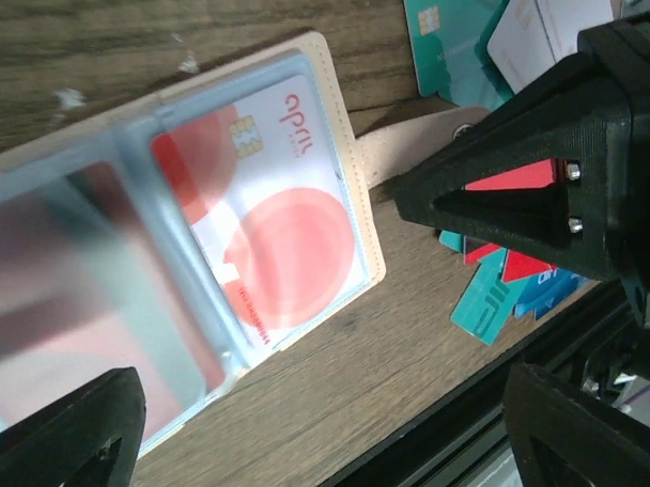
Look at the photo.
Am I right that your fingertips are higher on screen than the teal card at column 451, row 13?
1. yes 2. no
2
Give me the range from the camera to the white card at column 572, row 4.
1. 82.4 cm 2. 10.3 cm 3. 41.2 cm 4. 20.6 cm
4
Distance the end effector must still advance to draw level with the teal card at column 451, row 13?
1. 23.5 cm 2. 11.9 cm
2
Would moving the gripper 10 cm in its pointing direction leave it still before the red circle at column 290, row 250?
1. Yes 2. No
2
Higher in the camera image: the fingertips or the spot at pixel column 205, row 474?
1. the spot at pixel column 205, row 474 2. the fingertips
2
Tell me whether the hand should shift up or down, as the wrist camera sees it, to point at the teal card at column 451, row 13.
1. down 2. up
2
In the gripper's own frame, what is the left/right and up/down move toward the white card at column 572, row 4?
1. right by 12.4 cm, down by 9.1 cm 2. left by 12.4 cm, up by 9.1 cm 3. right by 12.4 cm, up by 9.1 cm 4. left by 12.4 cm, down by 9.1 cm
3
